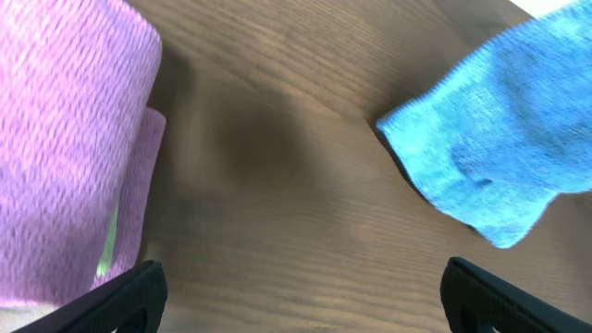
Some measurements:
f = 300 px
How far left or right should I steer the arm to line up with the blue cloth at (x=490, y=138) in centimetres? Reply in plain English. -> 16.0 centimetres to the right to line up with the blue cloth at (x=490, y=138).
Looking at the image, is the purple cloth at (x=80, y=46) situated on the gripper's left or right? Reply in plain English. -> My answer: left.
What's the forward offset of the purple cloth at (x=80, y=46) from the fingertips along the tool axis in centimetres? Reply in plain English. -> It's 5.0 centimetres.
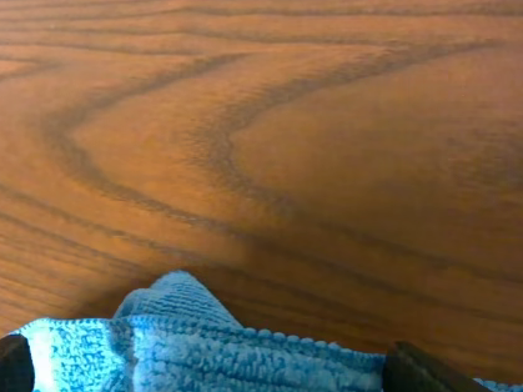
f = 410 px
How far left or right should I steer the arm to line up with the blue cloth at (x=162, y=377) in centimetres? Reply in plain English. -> 1.0 centimetres to the left to line up with the blue cloth at (x=162, y=377).
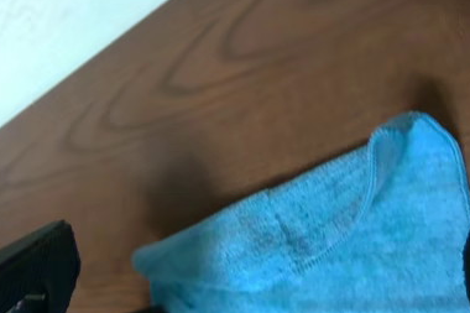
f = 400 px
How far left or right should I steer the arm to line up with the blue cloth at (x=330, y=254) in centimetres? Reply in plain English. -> 4.7 centimetres to the right to line up with the blue cloth at (x=330, y=254).
